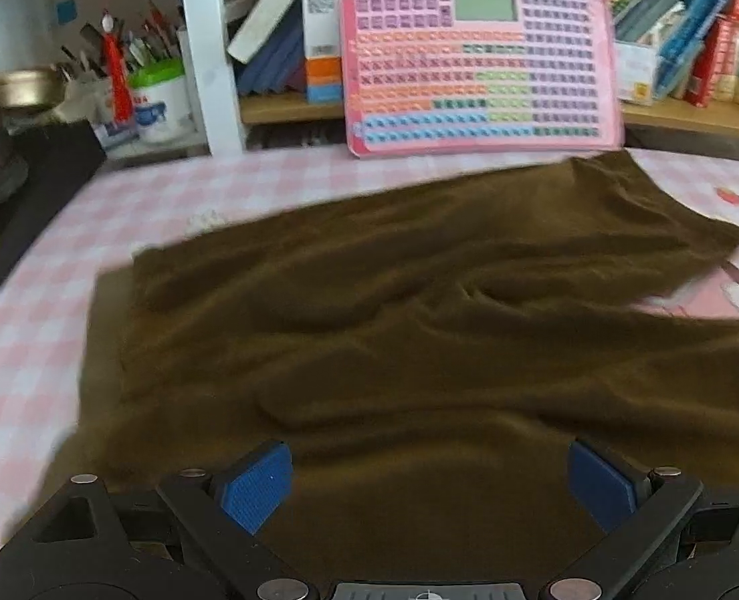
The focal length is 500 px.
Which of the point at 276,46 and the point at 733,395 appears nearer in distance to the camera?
the point at 733,395

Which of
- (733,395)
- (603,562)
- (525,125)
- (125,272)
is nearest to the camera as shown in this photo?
(603,562)

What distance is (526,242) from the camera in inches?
13.33

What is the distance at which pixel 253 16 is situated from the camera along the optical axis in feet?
1.488

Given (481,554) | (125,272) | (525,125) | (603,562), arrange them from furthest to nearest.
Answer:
(525,125), (125,272), (481,554), (603,562)

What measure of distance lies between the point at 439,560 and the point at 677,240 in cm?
32.1

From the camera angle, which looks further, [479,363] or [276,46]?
[276,46]

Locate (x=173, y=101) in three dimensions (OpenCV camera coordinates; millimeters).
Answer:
(-259, -256, 580)

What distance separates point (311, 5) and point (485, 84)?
0.687ft

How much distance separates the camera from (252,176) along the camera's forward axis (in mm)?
507

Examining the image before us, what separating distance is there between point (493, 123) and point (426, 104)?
7.5cm

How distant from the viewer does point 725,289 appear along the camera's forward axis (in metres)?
0.321

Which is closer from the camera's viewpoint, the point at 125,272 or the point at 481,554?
the point at 481,554

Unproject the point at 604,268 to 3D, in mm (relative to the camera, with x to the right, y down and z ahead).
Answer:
(156, -23, 308)

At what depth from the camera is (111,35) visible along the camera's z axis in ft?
1.595

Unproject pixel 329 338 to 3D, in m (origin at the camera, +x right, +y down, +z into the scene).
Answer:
(-0.022, 0.021, 0.275)

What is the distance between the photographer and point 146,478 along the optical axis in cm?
21.7

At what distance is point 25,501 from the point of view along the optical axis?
0.227 m

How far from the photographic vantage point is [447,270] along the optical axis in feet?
1.030

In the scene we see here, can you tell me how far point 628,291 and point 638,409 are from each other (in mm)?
108

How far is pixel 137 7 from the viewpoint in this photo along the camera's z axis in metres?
0.676

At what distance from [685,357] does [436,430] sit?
0.159m

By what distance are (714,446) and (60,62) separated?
3.144 ft
